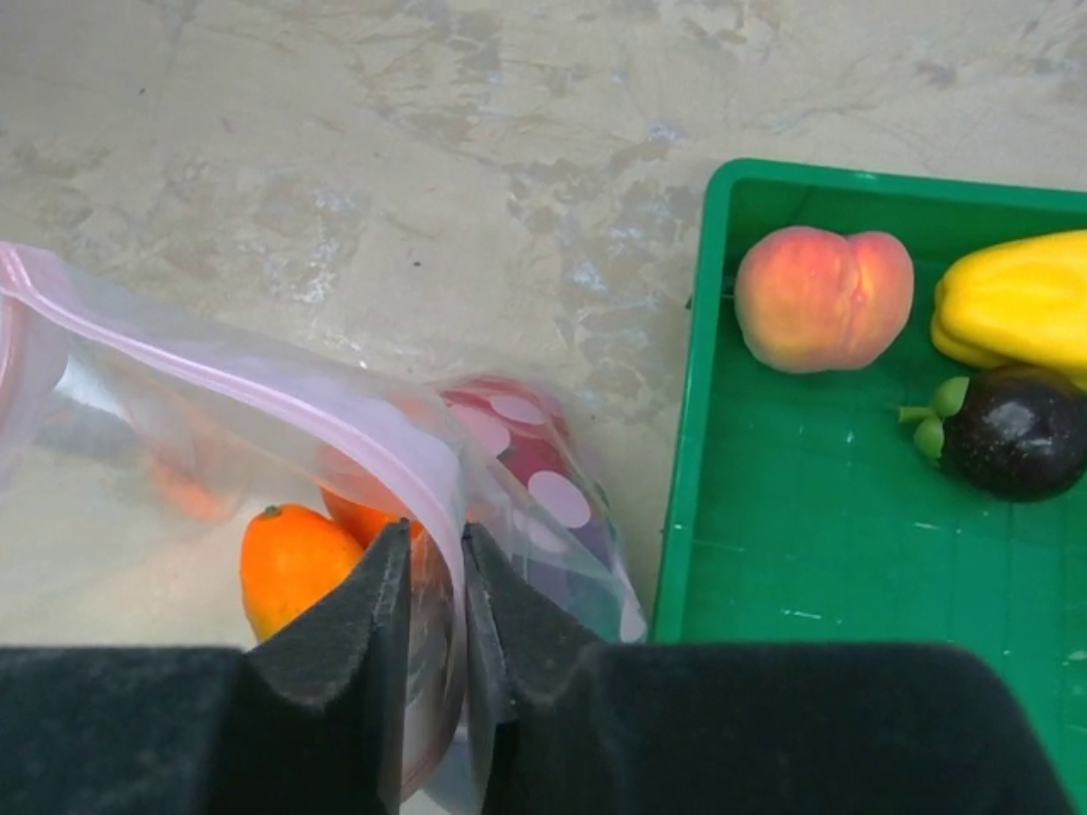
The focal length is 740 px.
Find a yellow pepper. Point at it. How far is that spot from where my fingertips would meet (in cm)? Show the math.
Where the fingertips would meet: at (435, 548), depth ≈ 14.8 cm
Yellow pepper: at (1052, 296), depth ≈ 33.2 cm
Forward = object depth − fingertip depth = 33.2 − 14.8 = 18.4 cm
Right of the fingertips ≈ 27.8 cm
Down from the fingertips ≈ -8.1 cm
Straight-line distance = √(forward² + right² + down²) = √(18.4² + 27.8² + (-8.1)²) = 34.3 cm
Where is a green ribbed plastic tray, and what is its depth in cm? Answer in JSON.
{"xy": [867, 559], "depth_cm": 37.1}
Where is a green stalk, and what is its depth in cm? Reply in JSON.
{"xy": [957, 396], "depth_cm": 34.0}
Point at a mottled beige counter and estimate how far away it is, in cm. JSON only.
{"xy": [393, 170], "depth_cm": 45.6}
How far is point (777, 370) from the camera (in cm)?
39.7
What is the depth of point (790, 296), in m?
0.339
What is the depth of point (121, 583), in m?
0.421
